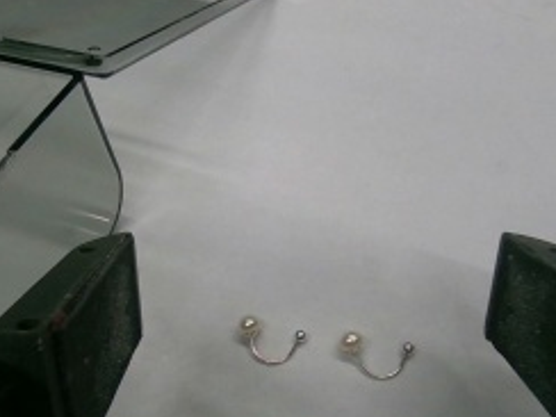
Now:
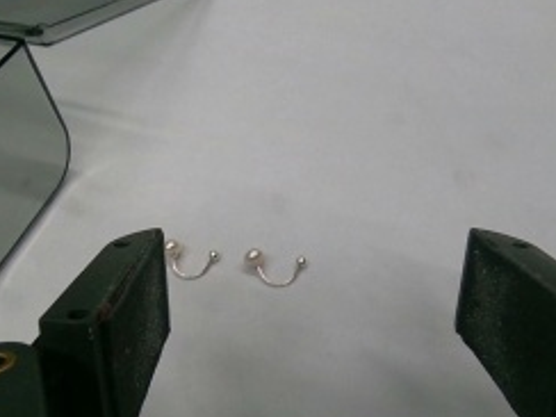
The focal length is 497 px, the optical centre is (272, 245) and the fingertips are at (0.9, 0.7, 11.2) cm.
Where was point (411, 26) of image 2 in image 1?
[505, 52]
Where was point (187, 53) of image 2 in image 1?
[248, 78]
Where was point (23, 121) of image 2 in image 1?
[76, 167]
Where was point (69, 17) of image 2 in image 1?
[129, 43]
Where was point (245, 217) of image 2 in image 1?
[335, 286]
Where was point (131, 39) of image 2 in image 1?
[182, 60]
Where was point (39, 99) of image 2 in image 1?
[93, 136]
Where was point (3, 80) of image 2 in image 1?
[57, 123]
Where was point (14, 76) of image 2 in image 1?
[69, 116]
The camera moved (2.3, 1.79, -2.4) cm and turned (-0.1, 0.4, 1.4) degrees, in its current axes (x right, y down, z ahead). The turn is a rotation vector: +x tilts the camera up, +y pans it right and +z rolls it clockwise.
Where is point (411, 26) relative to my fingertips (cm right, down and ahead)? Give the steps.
In image 1: (505, 52)
Lens distortion: small
With the camera's turn undone = (505, 52) rotated by (0.1, -0.4, -1.4) degrees = (496, 46)
Parallax in x = 496 - 411 = 85 px
Pixels from centre = 496 - 272 = 224 px
Depth = (focal length * move right - pixels from centre * move ahead) / parallax = (497 * 2.3 - 224 * (-2.4)) / 85 = (1143.1 - (-537.6)) / 85 = 1680.7 / 85 = 19.8 cm
Right of the camera = (x - centre x) * depth / focal length = (411 - 272) * 19.8 / 497 = 5.5 cm
Down from the camera = (y - centre y) * depth / focal length = (26 - 245) * 19.8 / 497 = -8.7 cm
Offset = (right, down, depth) - fingertips = (5.5, -8.7, 19.8) - (0.9, 0.7, 11.2) = (4.6, -9.4, 8.6) cm
Would closing now pinch that exact spot? no
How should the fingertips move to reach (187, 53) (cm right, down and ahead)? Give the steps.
In image 1: (248, 78)
Lens distortion: small
With the camera's turn undone = (248, 78) rotated by (0.1, -0.4, -1.4) degrees = (240, 78)
Parallax in x = 240 - 187 = 53 px
Pixels from centre = 240 - 272 = -32 px
Depth = (focal length * move right - pixels from centre * move ahead) / parallax = (497 * 2.3 - (-32) * (-2.4)) / 53 = (1143.1 - 76.8) / 53 = 1066.3 / 53 = 20.1 cm
Right of the camera = (x - centre x) * depth / focal length = (187 - 272) * 20.1 / 497 = -3.4 cm
Down from the camera = (y - centre y) * depth / focal length = (53 - 245) * 20.1 / 497 = -7.8 cm
Offset = (right, down, depth) - fingertips = (-3.4, -7.8, 20.1) - (0.9, 0.7, 11.2) = (-4.3, -8.5, 8.9) cm
Would closing now pinch that exact spot? no
